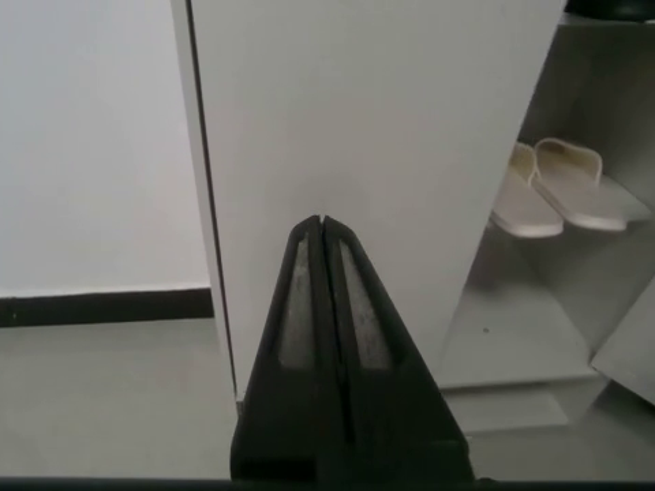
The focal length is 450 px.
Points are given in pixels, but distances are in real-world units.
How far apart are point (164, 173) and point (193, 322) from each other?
25.6cm

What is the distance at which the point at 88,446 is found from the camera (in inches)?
21.12

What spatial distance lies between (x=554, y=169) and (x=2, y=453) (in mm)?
733

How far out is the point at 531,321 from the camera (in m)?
0.592

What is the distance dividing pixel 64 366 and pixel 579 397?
696 millimetres

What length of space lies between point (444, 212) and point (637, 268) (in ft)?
0.888

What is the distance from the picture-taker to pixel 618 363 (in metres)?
0.515

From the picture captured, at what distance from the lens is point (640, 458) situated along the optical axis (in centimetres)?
60.6

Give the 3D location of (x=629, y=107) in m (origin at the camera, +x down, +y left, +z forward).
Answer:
(-0.143, -0.309, 0.494)

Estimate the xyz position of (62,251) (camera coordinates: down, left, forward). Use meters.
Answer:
(0.008, 0.370, 0.586)

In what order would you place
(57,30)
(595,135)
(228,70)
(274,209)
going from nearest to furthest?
1. (228,70)
2. (274,209)
3. (57,30)
4. (595,135)

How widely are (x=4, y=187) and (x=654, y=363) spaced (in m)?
0.760

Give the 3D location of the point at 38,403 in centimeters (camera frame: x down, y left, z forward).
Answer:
(21.6, 39.6, 57.0)

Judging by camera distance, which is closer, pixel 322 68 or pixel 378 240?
pixel 322 68

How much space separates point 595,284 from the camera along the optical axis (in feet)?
1.802

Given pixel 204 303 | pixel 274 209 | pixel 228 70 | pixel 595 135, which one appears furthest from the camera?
pixel 204 303

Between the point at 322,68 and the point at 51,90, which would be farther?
the point at 51,90

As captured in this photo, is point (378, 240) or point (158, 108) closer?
point (378, 240)

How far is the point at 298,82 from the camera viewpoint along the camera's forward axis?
26.2 centimetres

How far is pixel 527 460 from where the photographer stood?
1.925 feet

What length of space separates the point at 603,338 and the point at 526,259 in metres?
0.162

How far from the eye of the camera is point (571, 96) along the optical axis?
0.570m

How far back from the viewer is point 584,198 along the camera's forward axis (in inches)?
17.90
